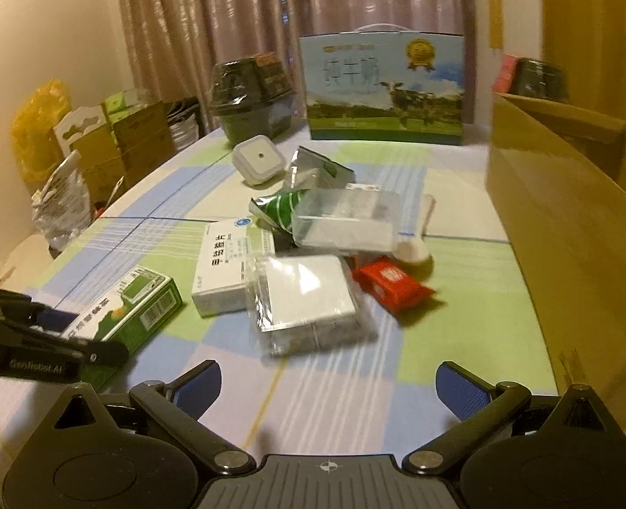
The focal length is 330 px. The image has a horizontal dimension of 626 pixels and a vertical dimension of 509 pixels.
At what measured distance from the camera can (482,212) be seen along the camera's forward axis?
1.118 feet

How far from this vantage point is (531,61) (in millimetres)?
365

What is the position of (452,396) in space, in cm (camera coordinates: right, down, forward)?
(5.4, 5.4, 11.1)

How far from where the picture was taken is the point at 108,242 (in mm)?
396

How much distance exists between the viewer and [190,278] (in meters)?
0.306

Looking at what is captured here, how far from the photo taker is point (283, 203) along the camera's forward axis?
0.309m

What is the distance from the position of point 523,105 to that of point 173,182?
53.2 centimetres

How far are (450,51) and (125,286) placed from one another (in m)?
0.538

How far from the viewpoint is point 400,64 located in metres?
0.459

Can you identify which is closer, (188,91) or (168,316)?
(168,316)

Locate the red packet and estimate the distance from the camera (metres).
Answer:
[391,284], 0.231 metres

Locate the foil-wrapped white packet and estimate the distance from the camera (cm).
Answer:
(305, 304), 21.3 cm

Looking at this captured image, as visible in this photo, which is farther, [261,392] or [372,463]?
[261,392]

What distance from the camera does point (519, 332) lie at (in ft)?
0.670

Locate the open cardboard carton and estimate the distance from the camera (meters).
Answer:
(596,226), 0.128 meters

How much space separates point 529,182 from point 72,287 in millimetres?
486

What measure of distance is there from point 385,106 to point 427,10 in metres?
1.020

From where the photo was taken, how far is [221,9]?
4.085 ft

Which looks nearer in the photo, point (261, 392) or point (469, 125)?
point (261, 392)

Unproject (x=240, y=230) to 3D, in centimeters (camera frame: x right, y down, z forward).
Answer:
(-7.1, -2.4, 32.0)
